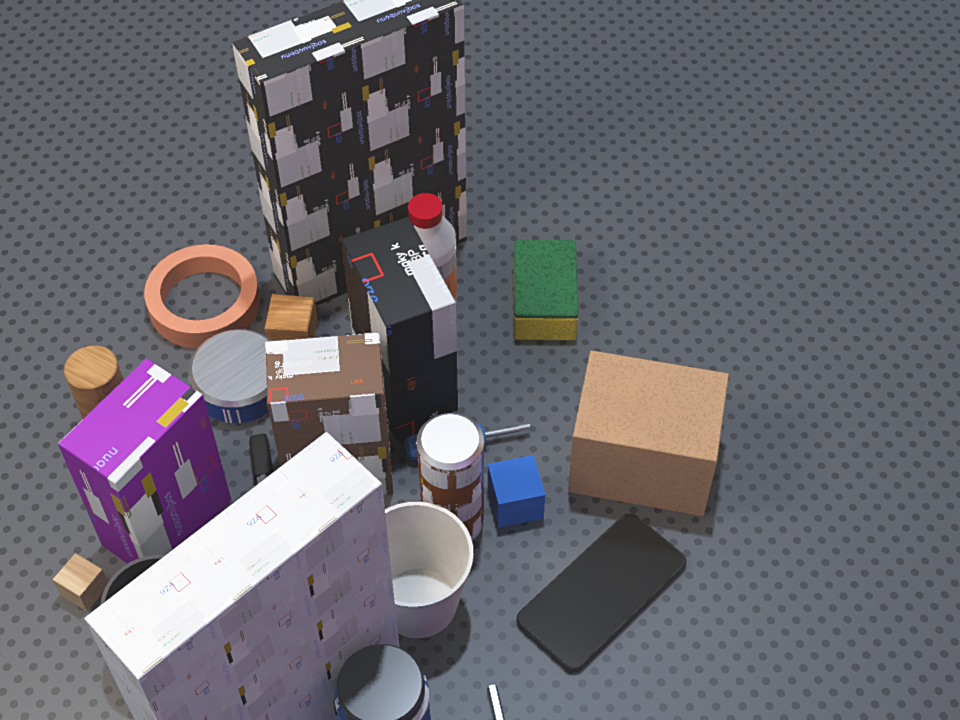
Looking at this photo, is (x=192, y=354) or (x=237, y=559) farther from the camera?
(x=192, y=354)

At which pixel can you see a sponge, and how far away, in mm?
(545,290), 1387 mm

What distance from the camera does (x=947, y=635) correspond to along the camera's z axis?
1.232m

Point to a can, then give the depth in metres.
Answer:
[232, 375], 1.339 metres

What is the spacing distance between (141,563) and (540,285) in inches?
17.57

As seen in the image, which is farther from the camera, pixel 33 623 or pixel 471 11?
pixel 471 11

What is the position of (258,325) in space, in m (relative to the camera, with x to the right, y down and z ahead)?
(-0.208, -0.032, 1.414)

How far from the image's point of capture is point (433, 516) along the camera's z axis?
120.9 cm

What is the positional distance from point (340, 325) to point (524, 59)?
0.398 m

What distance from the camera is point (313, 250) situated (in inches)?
53.62

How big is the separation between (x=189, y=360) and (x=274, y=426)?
0.221m

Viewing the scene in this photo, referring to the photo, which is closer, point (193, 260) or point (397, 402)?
point (397, 402)

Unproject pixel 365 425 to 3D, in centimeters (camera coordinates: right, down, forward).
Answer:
(-9.2, 5.3, 121.6)

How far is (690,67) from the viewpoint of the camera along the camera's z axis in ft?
5.286

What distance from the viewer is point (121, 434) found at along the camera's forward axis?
1.150 meters

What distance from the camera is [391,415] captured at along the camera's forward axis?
131.1 centimetres

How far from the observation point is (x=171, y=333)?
1.389m

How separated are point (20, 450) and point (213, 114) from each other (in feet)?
1.415

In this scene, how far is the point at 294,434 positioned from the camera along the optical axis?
3.988ft
